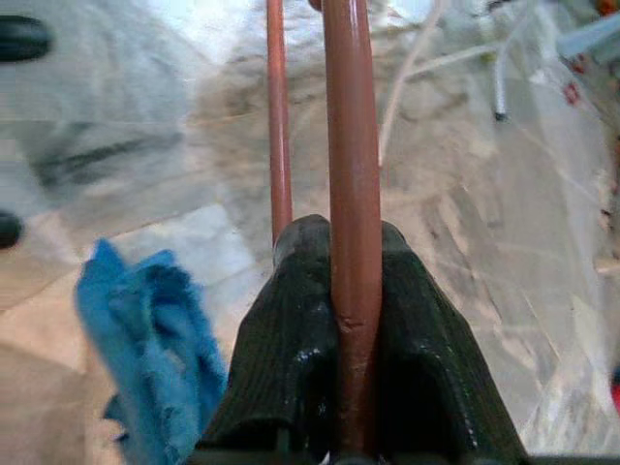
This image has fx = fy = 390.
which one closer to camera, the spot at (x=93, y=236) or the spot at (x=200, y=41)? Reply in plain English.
The nearer one is the spot at (x=93, y=236).
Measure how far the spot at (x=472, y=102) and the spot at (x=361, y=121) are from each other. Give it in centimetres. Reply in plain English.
About 127.9 centimeters apart.
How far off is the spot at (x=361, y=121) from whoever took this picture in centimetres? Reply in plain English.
Around 6.5 centimeters.
